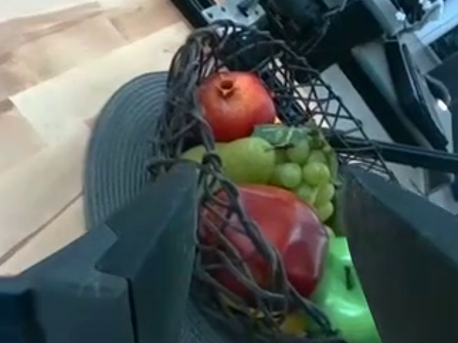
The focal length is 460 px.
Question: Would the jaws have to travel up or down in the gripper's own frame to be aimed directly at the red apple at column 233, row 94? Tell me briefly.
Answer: Move down.

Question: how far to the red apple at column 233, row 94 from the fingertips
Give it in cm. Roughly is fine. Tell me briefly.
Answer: 32 cm from the fingertips.

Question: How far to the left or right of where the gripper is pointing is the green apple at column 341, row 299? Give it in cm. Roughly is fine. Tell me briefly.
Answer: From here, 7 cm to the right.

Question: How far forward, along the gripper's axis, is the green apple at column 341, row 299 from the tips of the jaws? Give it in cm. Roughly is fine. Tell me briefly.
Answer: Close to 16 cm.

